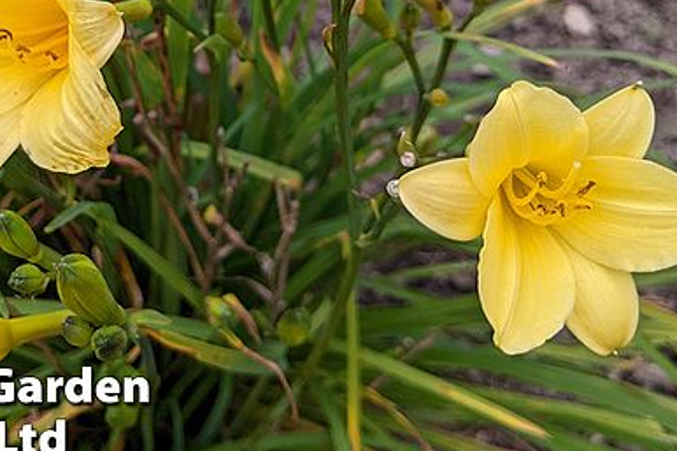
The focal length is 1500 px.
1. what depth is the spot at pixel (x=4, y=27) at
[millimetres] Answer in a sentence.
Seen from the camera, the spot at pixel (x=4, y=27) lies at a depth of 391 millimeters.
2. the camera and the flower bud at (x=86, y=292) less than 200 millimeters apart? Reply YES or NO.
NO
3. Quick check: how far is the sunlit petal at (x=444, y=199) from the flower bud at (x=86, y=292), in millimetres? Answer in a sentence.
The actual distance between the sunlit petal at (x=444, y=199) and the flower bud at (x=86, y=292) is close to 87 millimeters.
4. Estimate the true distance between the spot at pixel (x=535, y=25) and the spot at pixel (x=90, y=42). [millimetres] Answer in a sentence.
The direct distance between the spot at pixel (x=535, y=25) and the spot at pixel (x=90, y=42) works out to 412 millimeters.
